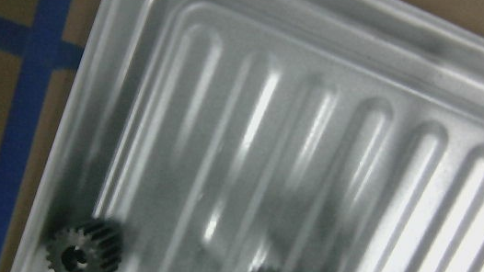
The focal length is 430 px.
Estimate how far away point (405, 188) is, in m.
0.145
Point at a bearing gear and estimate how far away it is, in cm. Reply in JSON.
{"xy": [84, 258], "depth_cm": 14.1}
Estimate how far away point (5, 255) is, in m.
0.151
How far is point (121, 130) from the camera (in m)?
0.141
